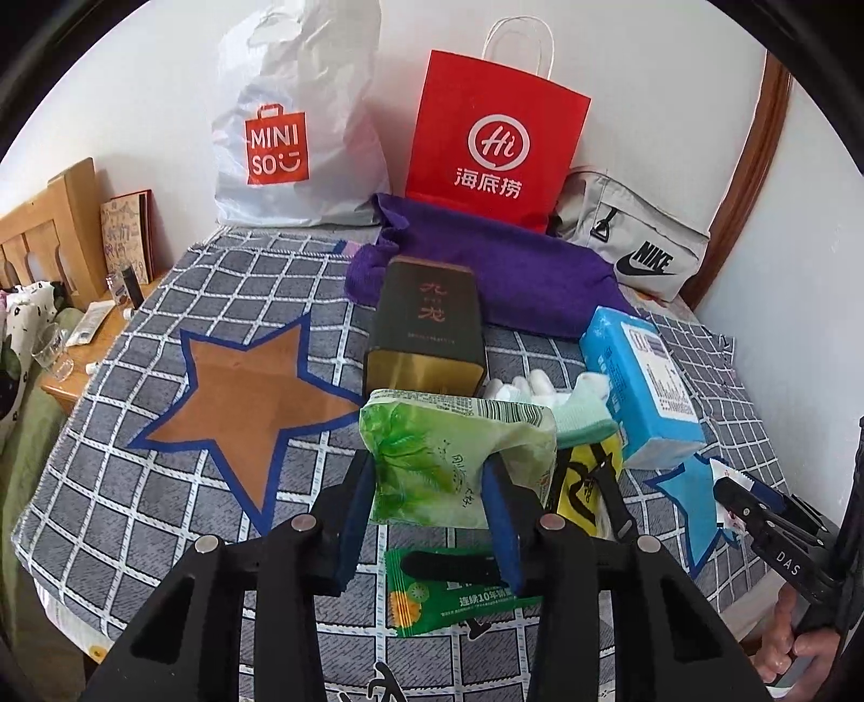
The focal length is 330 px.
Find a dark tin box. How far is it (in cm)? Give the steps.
Pixel: (427, 330)
Edges: (371, 325), (482, 327)
Size in pixels = √((482 - 371)² + (327 - 325)²) = 111 px
Actual size ≈ 7.7 cm
Distance = focal length × actual size / size in pixels = 330 × 7.7 / 111 = 22.9 cm
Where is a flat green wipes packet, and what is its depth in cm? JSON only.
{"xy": [459, 594], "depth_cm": 16.0}
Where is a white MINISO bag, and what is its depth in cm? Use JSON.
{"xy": [292, 135], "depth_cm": 27.7}
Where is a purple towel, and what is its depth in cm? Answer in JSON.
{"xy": [503, 270], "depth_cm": 40.8}
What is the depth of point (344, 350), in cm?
27.0
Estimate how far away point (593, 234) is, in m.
0.453
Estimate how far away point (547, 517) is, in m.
0.077
